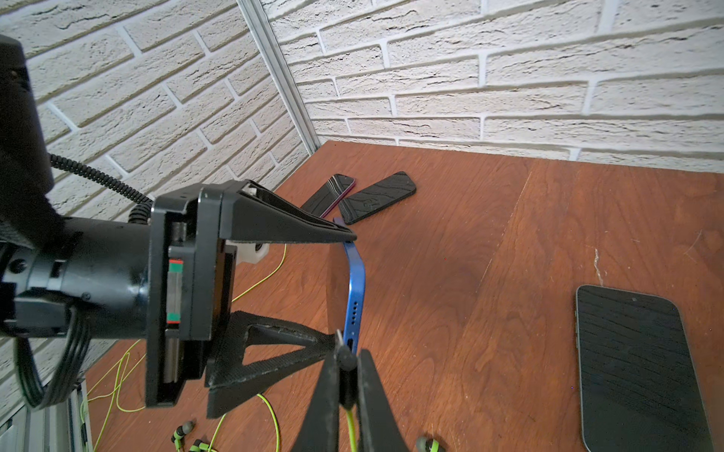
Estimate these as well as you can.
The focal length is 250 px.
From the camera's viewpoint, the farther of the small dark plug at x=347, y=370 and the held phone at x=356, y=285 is the held phone.
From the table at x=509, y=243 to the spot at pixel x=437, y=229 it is nine centimetres.
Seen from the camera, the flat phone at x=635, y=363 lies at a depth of twenty-two centimetres.
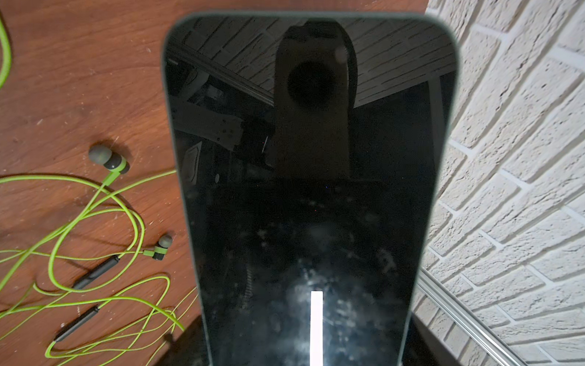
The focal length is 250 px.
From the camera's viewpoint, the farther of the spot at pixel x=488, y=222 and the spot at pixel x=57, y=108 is the spot at pixel x=488, y=222.
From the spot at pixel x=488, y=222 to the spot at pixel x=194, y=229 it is fifty-seven centimetres.
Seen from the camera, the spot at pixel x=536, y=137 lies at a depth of thirty-three centimetres.
